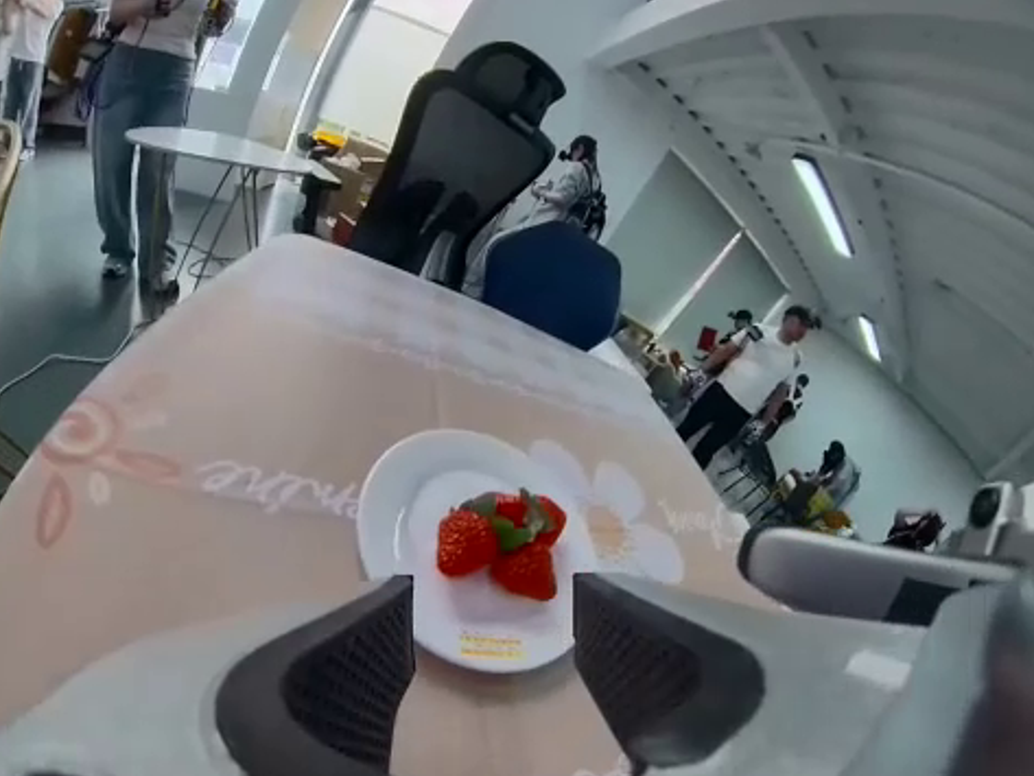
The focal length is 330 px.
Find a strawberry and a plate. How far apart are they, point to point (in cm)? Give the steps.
Strawberry: at (527, 569), depth ≈ 16.7 cm
Plate: at (475, 624), depth ≈ 15.0 cm
Gap across the image ≈ 3.5 cm
Depth gap = 16.7 − 15.0 = 1.7 cm
Total distance = √(gap across the image² + depth gap²) = √(3.5² + 1.7²) = 3.9 cm
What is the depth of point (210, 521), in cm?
11.8
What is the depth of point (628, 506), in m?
0.289
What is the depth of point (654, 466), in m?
0.373
